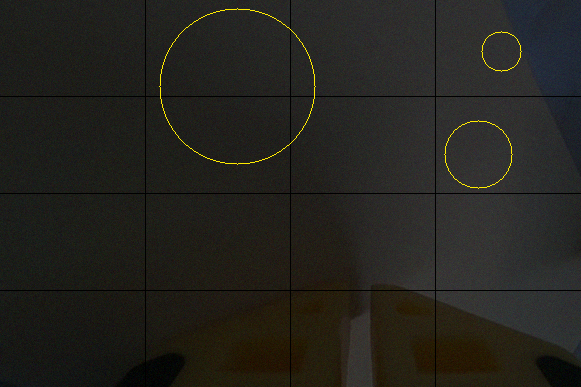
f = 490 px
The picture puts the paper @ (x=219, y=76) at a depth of 67 mm.
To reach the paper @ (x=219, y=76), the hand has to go left.
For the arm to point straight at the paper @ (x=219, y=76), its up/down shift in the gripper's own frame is 49 mm up.
